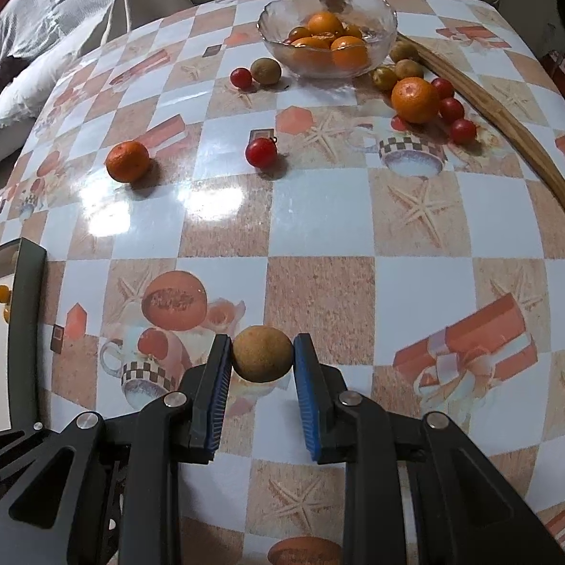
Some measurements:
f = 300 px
**Question:** Is the brown round fruit seen at (262, 353) too wide for the fingers, given they open to 0.04 m?
**Answer:** No.

**Question:** Is the red tomato seen at (261, 152) located up or down from the brown round fruit seen at (262, 353), as seen in the picture?
**Answer:** up

**Question:** right or left: where does the brown round fruit seen at (262, 353) have to go to get to the dark-rimmed tray seen at (29, 288)?
**Answer:** left

**Question:** Which direction, right or left, gets the red tomato seen at (261, 152) over to the dark-rimmed tray seen at (29, 288)?
**Answer:** left

**Question:** To reach the red tomato seen at (261, 152), which vertical direction in the picture must the dark-rimmed tray seen at (29, 288) travel?
**Answer:** up

**Question:** Tell me whether the brown round fruit seen at (262, 353) has to head closer to the camera or farther from the camera to reach the dark-rimmed tray seen at (29, 288).
**Answer:** farther

**Question:** Benchmarked against the red tomato seen at (261, 152), is the brown round fruit seen at (262, 353) farther or closer from the viewer's standpoint?
**Answer:** closer

